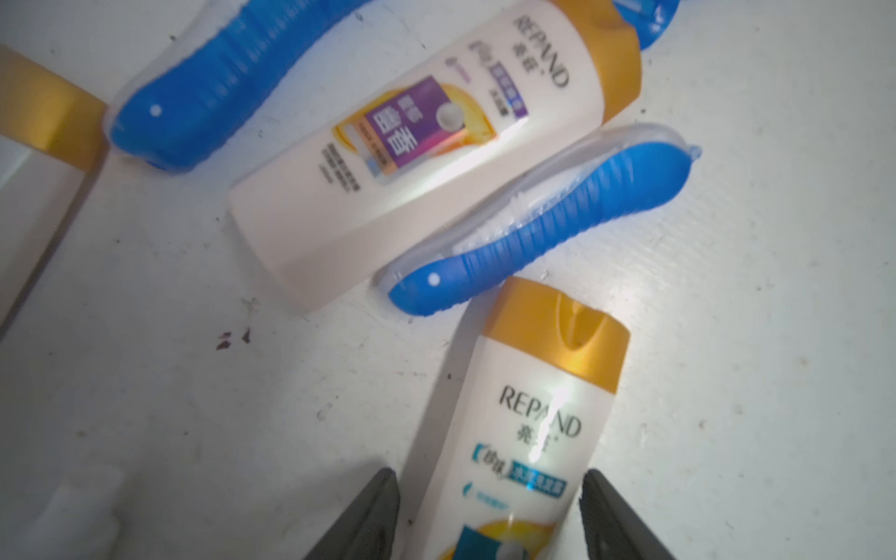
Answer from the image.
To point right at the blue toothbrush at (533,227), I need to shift 0.7 inches to the right and 2.5 inches up.
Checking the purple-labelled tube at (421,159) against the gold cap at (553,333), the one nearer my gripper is the gold cap.
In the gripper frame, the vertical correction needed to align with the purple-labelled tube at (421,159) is 3.2 inches up.
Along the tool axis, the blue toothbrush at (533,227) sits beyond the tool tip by 1.0 inches.
